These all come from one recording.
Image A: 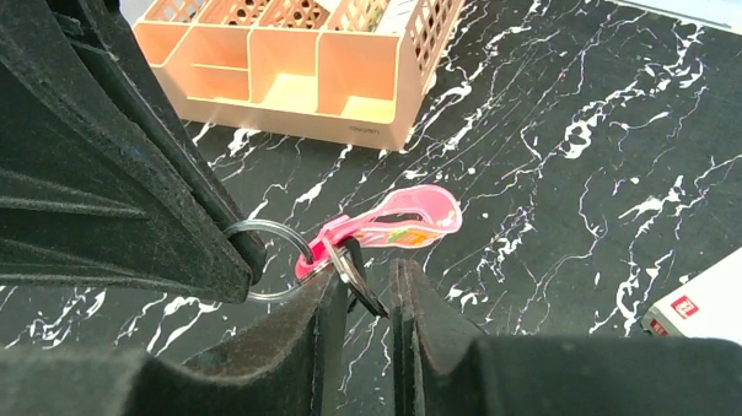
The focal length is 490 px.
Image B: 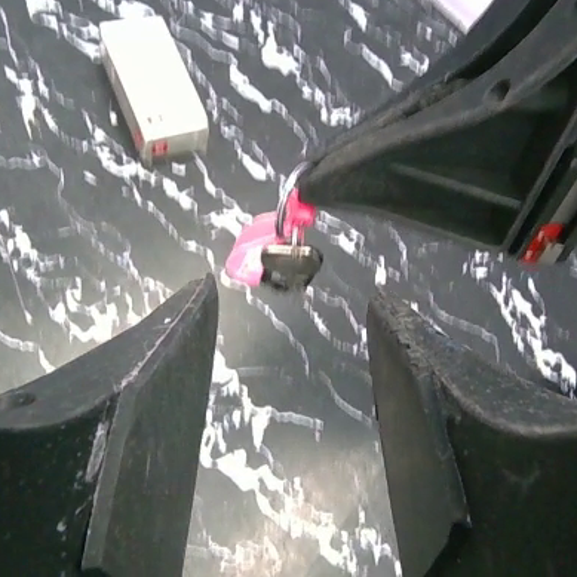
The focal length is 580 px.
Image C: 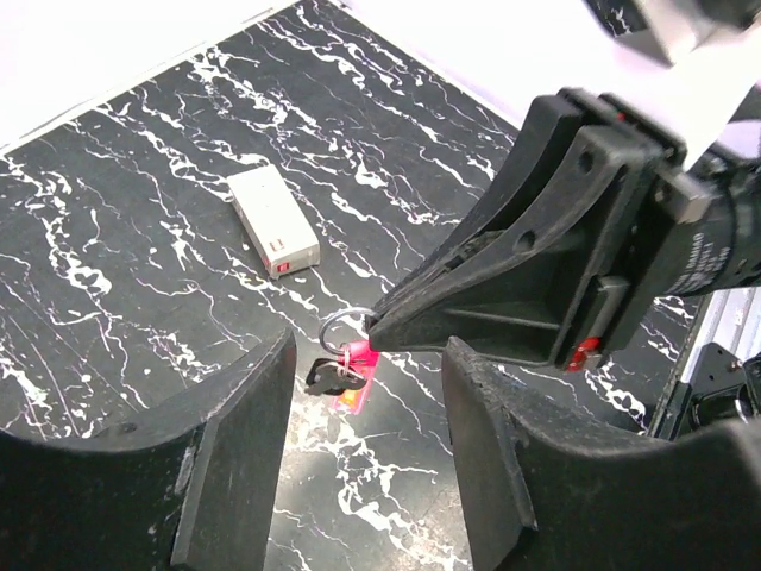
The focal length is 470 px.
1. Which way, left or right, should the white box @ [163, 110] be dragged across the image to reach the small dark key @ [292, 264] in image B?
right
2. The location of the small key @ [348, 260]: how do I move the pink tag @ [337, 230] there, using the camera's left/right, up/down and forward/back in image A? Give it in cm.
right by 0.4cm, down by 0.9cm, back by 1.1cm
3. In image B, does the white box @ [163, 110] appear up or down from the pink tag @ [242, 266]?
up
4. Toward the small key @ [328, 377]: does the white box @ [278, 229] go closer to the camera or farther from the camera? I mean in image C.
closer
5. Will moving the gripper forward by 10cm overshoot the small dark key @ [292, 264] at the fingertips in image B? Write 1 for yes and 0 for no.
1
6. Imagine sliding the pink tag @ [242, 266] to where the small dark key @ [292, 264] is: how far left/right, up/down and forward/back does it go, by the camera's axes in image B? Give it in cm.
right by 2.1cm, up by 0.1cm, back by 0.9cm
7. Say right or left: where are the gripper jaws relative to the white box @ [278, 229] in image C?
right
